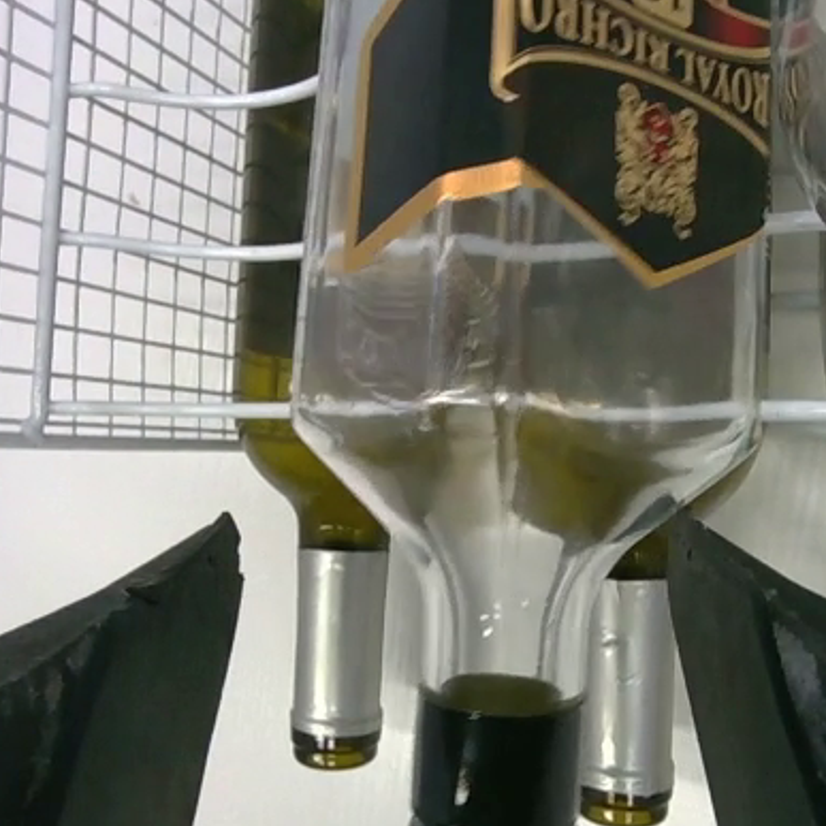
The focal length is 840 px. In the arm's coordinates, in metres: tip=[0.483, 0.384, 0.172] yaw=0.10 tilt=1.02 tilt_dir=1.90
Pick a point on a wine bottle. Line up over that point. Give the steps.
Wine bottle: pixel (534, 342)
Going straight down, the gripper lands at: (451, 541)
Gap right in the image ≈ 0.024 m
Gap up in the image ≈ 0.028 m
Image right, in the arm's axes = (cos(yaw), sin(yaw)) = (cos(0.10), sin(0.10)) = (0.995, 0.100)
Image up, in the arm's axes = (-sin(yaw), cos(yaw)) = (-0.100, 0.995)
Move = gap right * image right + gap up * image up = 0.024 * (0.995, 0.100) + 0.028 * (-0.100, 0.995) = (0.021, 0.030) m
Target = tip + move = (0.483, 0.384) + (0.021, 0.030) = (0.504, 0.414) m
Distance to move = sqrt(0.021^2 + 0.030^2) = 0.037 m
Lined up to begin with (within 0.02 m)? 0.037 >= 0.02, so no
